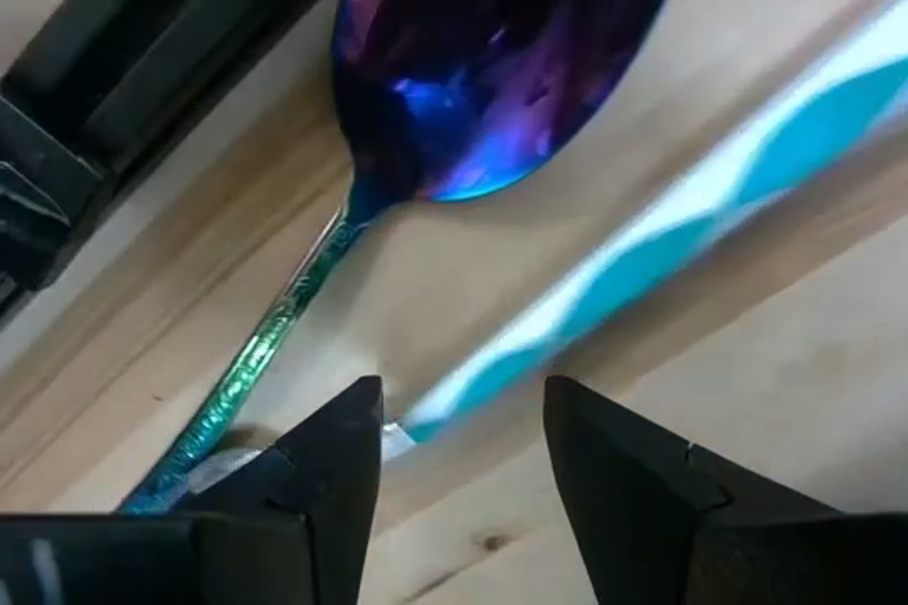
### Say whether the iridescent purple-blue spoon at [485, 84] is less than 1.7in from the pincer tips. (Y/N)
N

